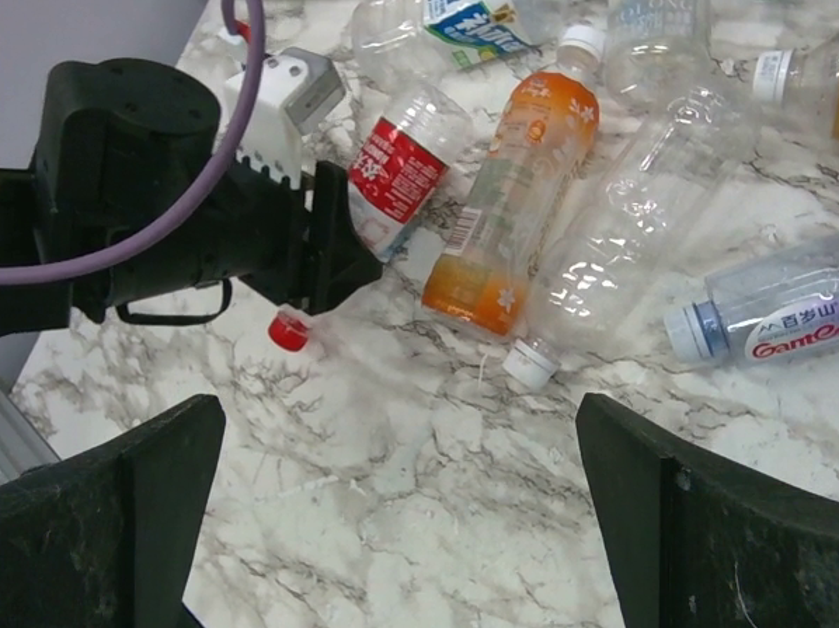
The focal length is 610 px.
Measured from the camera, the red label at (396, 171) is 41.9 cm away.
